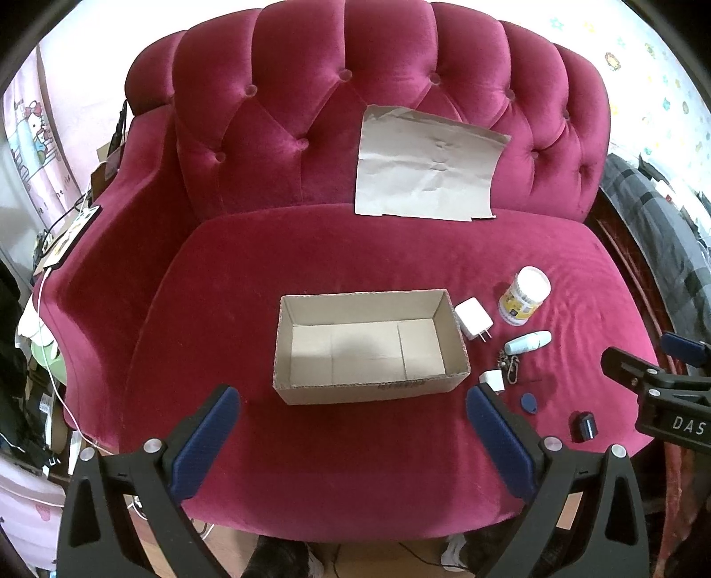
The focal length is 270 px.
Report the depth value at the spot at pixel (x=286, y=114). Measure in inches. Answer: approximately 16.5in
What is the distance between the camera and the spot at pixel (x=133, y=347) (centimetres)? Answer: approximately 35.7cm
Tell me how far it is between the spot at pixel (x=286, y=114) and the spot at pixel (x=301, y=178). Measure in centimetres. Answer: approximately 14.1cm
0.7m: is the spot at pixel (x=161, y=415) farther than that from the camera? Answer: no
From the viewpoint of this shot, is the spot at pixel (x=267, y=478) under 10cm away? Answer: no
